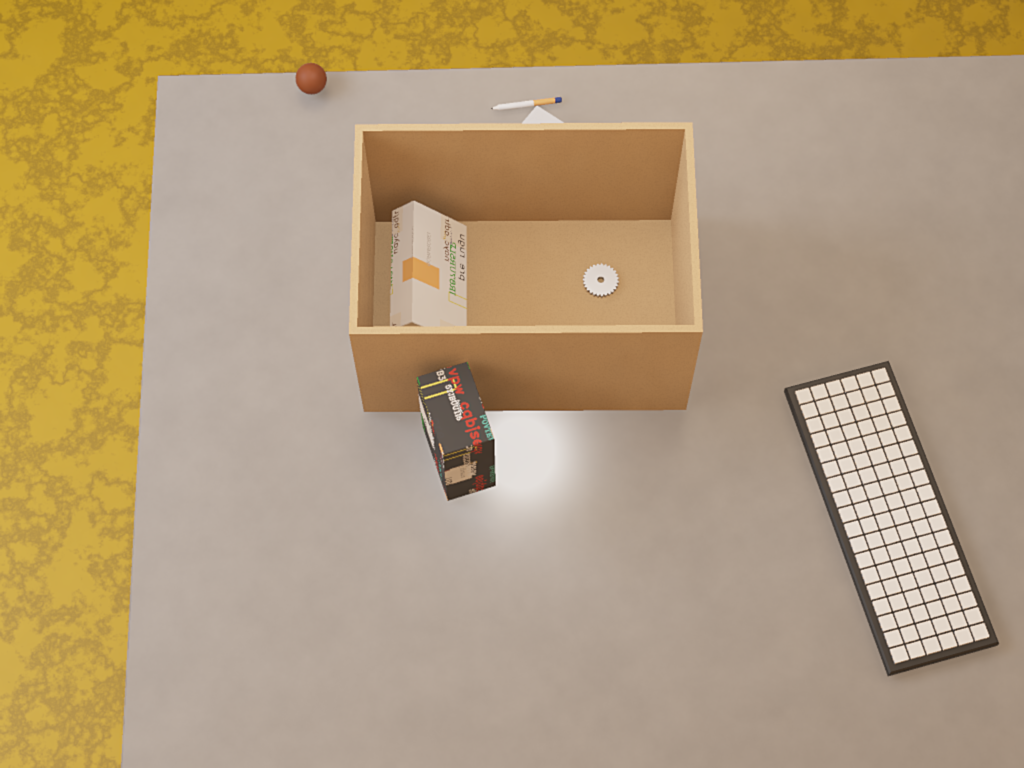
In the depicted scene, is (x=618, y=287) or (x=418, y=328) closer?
(x=418, y=328)

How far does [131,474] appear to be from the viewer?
2991mm

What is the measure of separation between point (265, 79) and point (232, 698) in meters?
0.80

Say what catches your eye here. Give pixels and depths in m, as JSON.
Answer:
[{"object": "ball", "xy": [311, 78], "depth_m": 2.401}, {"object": "box", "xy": [457, 431], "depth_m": 2.092}]

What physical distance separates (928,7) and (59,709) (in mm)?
1861

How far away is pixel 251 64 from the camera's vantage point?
3.29 metres

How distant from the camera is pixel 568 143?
7.181 feet

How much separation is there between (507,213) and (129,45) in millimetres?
1219

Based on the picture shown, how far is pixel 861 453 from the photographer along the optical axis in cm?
222.6

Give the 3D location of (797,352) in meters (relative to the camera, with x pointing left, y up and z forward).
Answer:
(-0.341, 0.038, 2.293)

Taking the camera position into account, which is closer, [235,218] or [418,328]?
[418,328]

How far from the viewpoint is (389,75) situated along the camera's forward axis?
244.6 cm

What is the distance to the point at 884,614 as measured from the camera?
2.15 meters

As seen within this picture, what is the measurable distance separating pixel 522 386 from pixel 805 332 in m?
0.36

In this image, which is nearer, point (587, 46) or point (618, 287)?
point (618, 287)

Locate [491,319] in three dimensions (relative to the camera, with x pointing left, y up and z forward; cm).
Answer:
(2.5, 7.8, 230.7)

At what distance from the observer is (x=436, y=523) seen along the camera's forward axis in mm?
2208

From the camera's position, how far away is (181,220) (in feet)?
7.76
